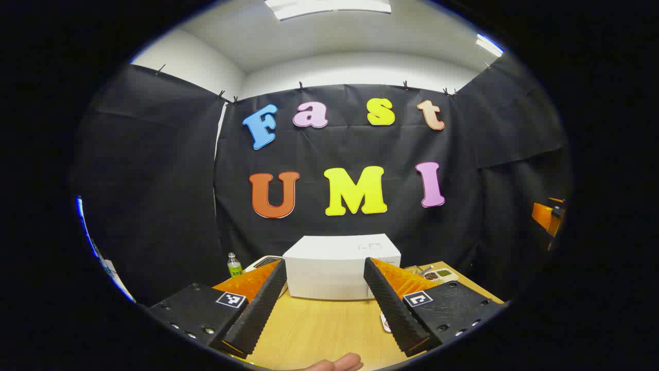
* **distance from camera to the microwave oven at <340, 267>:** 0.45m
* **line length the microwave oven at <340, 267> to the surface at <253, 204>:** 0.64m
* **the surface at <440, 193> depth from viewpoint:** 0.77m
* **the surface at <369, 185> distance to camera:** 0.83m
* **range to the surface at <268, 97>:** 0.94m
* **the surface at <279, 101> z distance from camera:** 0.94m
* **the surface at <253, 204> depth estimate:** 0.86m
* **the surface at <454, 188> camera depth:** 0.76m
